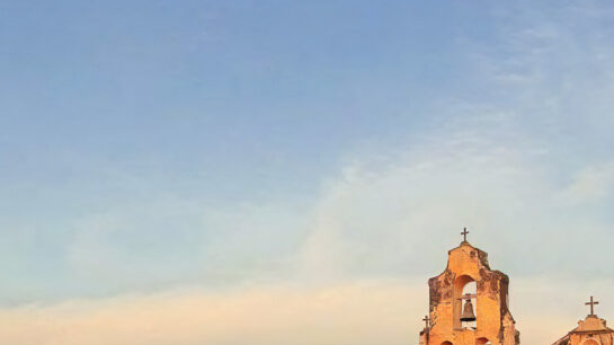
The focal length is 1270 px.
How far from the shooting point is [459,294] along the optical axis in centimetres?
3151

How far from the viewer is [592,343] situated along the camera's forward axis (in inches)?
1143

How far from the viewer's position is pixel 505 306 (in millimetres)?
30806

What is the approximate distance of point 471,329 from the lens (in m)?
30.9

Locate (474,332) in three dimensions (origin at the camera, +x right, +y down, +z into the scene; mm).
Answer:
(4126, 3935, 30862)

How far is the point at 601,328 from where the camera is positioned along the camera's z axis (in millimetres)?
29328

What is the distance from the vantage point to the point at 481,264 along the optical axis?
31190 mm

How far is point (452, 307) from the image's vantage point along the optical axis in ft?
103

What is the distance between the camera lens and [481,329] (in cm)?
3080

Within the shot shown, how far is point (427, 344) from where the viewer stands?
31266 mm
